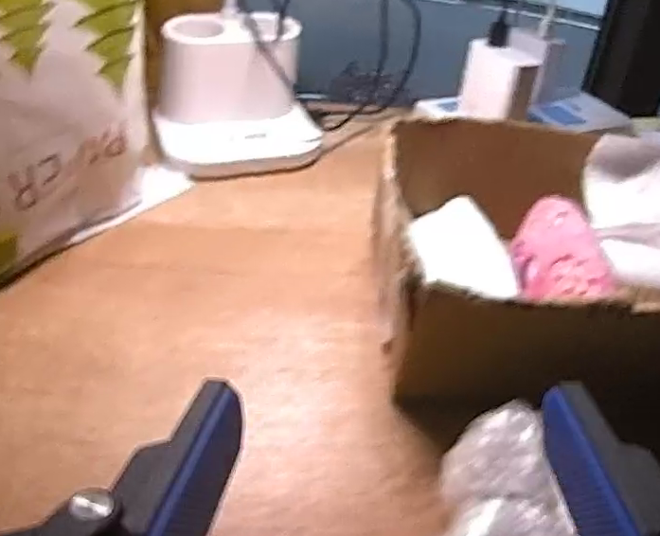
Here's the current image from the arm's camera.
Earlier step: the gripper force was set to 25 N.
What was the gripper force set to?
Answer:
25 N
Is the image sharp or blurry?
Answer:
Blurry
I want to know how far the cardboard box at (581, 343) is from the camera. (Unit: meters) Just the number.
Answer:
0.199
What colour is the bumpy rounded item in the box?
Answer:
It is pink.
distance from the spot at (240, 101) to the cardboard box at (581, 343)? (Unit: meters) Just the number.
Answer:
0.260
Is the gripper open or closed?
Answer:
The gripper is open.
